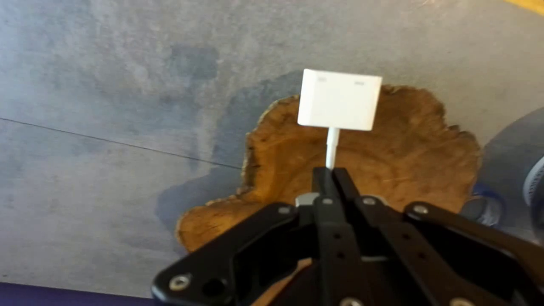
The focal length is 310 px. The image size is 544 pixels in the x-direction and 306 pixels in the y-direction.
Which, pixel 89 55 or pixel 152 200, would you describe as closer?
pixel 89 55

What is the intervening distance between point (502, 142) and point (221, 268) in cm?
37.6

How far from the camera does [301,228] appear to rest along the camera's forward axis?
12.1cm

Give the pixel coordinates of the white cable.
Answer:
(332, 144)

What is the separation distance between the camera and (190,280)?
0.09 meters

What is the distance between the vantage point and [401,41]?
0.934 ft

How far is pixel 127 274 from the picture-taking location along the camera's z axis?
1.288 ft

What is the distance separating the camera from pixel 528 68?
309mm

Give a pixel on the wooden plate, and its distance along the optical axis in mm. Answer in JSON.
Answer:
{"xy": [403, 157], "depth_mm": 322}

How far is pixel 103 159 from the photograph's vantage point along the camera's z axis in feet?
1.03

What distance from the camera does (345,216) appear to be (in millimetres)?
129

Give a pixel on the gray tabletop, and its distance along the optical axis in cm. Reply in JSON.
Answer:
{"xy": [106, 191], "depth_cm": 33.3}

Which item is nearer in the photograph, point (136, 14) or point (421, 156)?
point (136, 14)

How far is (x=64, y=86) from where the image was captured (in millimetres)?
276

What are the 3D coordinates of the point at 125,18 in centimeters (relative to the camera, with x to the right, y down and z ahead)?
(-12.1, -11.1, 25.5)

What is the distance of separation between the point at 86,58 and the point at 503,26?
0.37 metres

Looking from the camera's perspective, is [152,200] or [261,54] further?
[152,200]

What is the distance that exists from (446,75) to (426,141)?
0.07m

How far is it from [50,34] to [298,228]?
10.49 inches

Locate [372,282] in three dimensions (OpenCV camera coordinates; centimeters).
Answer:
(2.7, 3.6, 8.7)
